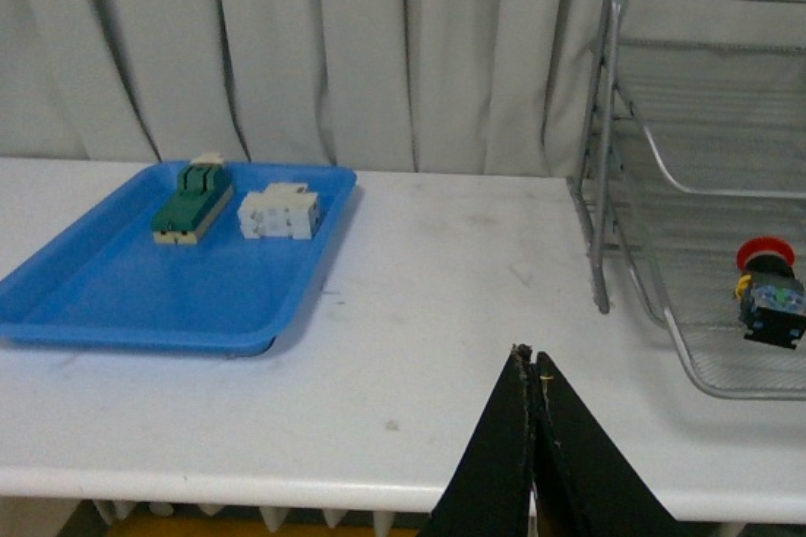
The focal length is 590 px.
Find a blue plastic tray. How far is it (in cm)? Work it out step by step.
Position in the image: (103, 286)
Edge pixels: (40, 250), (319, 262)
Apparent size = √((319 − 40)² + (262 − 250)²) = 279 px
Real size ≈ 26.4 cm
Distance = focal length × real size / apparent size = 590 × 26.4 / 279 = 55.8 cm
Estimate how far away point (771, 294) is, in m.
0.360
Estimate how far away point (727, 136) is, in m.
0.686
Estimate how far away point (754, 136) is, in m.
0.685
